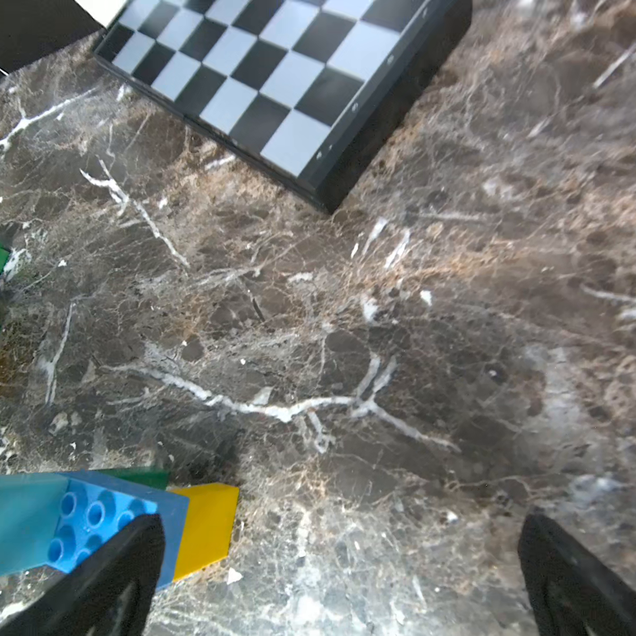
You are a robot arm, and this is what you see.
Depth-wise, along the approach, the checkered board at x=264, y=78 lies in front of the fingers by 20.6 cm.
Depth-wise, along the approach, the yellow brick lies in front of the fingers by 4.7 cm.
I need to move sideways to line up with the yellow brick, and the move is 6.4 cm left.
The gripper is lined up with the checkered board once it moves 4.9 cm left and 11.8 cm up.
